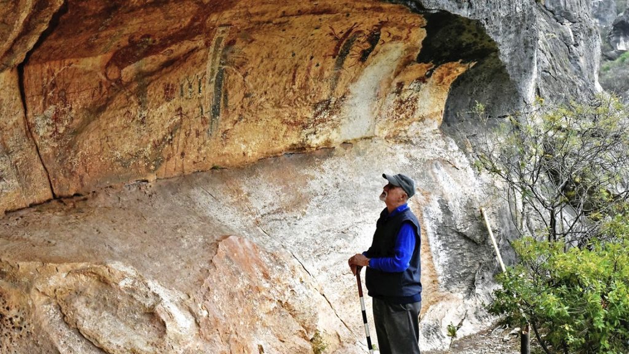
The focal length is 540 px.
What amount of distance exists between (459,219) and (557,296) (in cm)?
213

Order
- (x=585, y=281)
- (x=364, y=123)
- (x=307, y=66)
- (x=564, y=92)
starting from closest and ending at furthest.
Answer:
1. (x=585, y=281)
2. (x=307, y=66)
3. (x=364, y=123)
4. (x=564, y=92)

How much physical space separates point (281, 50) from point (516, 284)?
2.87 metres

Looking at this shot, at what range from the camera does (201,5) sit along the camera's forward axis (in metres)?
3.85

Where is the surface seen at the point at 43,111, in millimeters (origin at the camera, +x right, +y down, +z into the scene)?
(-1980, -478, 3947)

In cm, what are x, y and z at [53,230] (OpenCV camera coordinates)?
(-181, 37, 374)

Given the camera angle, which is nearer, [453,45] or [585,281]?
[585,281]

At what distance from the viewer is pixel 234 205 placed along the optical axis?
495 cm

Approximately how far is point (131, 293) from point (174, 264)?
0.45m

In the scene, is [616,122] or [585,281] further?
[616,122]

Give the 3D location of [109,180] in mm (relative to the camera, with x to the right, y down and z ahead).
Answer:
(-1669, 32, 4391)

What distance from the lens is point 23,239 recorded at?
3576 millimetres

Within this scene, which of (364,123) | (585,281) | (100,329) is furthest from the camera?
(364,123)

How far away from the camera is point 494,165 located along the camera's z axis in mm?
6672

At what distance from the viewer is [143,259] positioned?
12.6 feet

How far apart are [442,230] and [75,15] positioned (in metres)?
4.30

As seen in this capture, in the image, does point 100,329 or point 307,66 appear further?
point 307,66

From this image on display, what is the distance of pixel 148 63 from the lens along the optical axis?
4.27 meters

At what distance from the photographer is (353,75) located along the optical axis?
5695mm

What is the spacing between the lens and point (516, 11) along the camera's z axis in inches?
246

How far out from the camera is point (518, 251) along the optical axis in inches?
205

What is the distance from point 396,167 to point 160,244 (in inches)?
127

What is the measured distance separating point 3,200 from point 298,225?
248 centimetres
